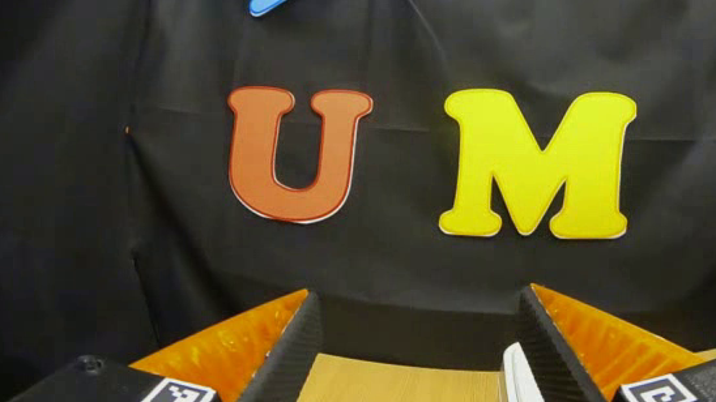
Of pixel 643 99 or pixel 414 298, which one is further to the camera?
pixel 414 298

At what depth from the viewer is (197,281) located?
0.884 m

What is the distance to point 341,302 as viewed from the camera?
807 mm

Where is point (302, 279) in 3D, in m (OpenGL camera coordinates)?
(-0.112, -0.180, -0.818)

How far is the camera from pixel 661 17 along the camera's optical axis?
55.0cm

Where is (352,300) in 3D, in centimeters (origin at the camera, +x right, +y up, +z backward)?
(-1.6, -22.3, -80.2)

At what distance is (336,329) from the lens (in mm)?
825

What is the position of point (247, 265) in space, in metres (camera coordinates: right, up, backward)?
(-0.228, -0.157, -0.841)

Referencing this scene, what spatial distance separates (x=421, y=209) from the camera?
73.8 cm

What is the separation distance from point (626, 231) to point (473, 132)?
34.8cm

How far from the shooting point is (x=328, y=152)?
2.484 feet

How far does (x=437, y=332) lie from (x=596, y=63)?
0.649 meters

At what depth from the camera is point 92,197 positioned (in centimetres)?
80.2

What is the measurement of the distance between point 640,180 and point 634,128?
0.108 m

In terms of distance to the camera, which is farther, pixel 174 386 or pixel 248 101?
pixel 248 101

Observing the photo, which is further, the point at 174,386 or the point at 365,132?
the point at 365,132

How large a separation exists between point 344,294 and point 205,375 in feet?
2.371

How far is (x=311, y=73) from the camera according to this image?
75.1cm

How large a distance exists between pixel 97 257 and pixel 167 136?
14.23 inches

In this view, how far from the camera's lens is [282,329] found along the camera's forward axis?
0.419ft

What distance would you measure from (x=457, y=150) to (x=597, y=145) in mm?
252
